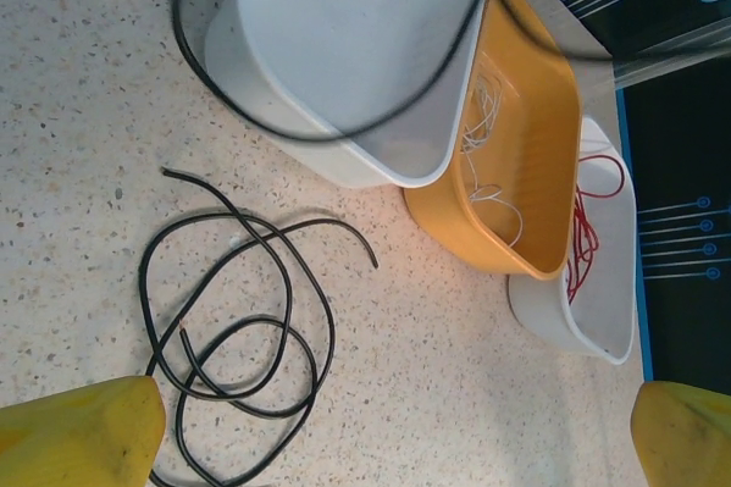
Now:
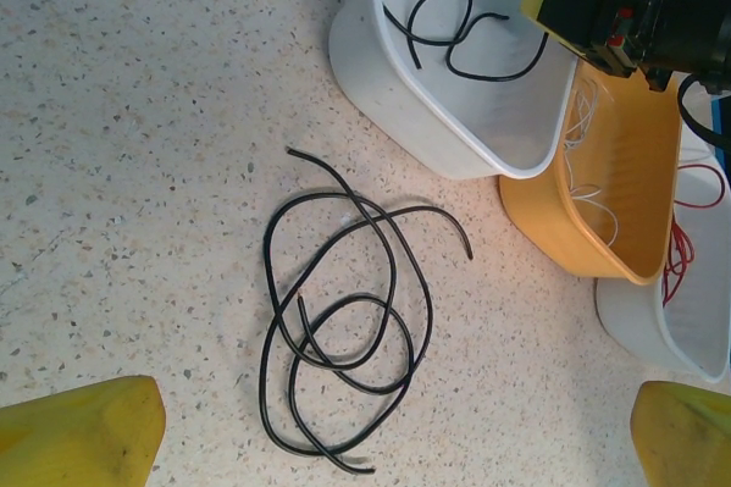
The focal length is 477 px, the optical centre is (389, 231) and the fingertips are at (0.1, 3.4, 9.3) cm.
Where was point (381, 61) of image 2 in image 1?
[256, 76]
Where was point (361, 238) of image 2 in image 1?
[254, 258]
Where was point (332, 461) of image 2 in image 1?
out of view
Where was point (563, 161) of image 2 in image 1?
[460, 164]
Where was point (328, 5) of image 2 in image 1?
[204, 11]
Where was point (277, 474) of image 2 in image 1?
out of view
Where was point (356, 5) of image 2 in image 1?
[228, 16]
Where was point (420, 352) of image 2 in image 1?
[324, 368]
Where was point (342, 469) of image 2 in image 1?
out of view
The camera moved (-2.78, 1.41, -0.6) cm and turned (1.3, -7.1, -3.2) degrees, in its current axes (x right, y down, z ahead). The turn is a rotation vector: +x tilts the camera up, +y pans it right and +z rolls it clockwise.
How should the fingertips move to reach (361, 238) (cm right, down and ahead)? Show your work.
Same point in image 1: (254, 258)
Lens distortion: small
Without the rotation = (254, 258) rotated by (-1.3, 7.1, 3.2) degrees = (314, 262)
Disparity in x = 314 − 361 = -47 px
Pixels from centre = 314 − 389 = -75 px
Depth = (focal length × move right − pixels from centre × move ahead) ÷ disparity = (477 × (-2.78) − (-75) × (-0.6)) ÷ (-47) = (-1326.06 − 45) ÷ (-47) = -1371.06 ÷ (-47) = 29.2 cm
Right of the camera = (x − centre x) × depth ÷ focal length = (361 − 389) × 29.2 ÷ 477 = -1.7 cm
Down from the camera = (y − centre y) × depth ÷ focal length = (238 − 231) × 29.2 ÷ 477 = 0.4 cm
Offset = (right, down, depth) − fingertips = (-1.7, 0.4, 29.2) − (0.1, 3.4, 9.3) = (-1.8, -3.0, 19.9) cm
Between the fingers? no
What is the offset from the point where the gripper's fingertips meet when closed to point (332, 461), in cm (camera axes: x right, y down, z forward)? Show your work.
Same point in image 1: out of view, so can't triangulate
Estimated depth ≈ 24.7 cm
Right of the camera ≈ -3.0 cm
Down from the camera ≈ 12.1 cm
Offset = (right, down, depth) − fingertips = (-3.0, 12.1, 24.7) − (0.1, 3.4, 9.3) = (-3.1, 8.7, 15.4) cm
Between the fingers? no
